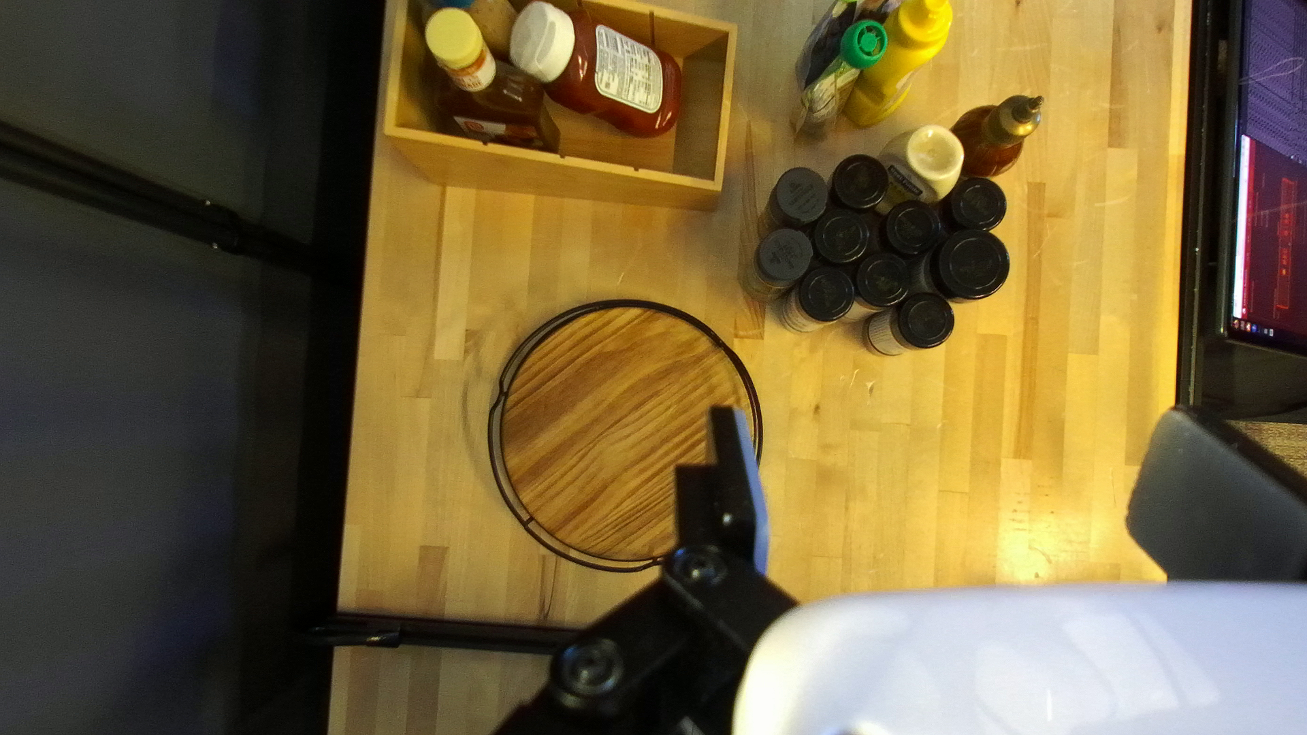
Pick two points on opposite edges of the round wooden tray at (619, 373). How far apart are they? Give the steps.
Real span ~ 24.6 cm
Opposite edges: (523, 526), (706, 326)
Apparent span = sqrt((706 - 523)**2 + (526 - 326)**2) = 271 px
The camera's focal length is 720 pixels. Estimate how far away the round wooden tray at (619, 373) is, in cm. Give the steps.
Depth = focal length * real span / apparent span = 720 * 24.6 / 271 = 65.4 cm
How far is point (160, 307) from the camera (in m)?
0.63
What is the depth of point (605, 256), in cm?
67.7
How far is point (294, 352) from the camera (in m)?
0.83
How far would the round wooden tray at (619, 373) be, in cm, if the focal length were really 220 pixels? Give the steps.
Depth = focal length * real span / apparent span = 220 * 24.6 / 271 = 20.0 cm
